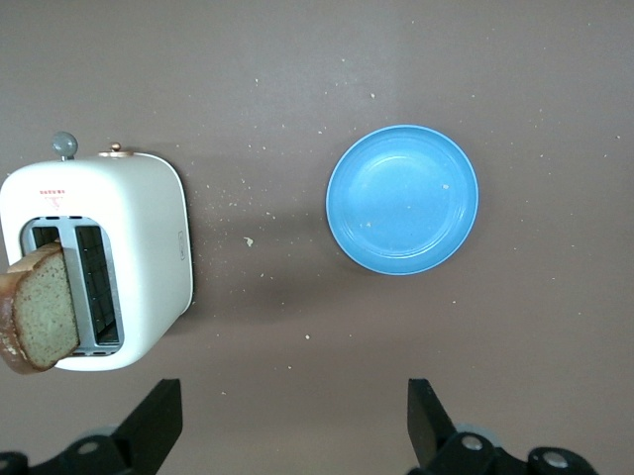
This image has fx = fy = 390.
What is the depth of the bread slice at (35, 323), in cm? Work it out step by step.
True size ≈ 10.5 cm
Endpoints: (24, 257), (43, 370)
Size in pixels = √((43 − 24)² + (370 − 257)²) = 115 px
Depth = focal length × true size / size in pixels = 390 × 10.5 / 115 = 35.6 cm
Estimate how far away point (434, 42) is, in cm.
47.6
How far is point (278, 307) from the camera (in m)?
0.563
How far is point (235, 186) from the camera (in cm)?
51.8
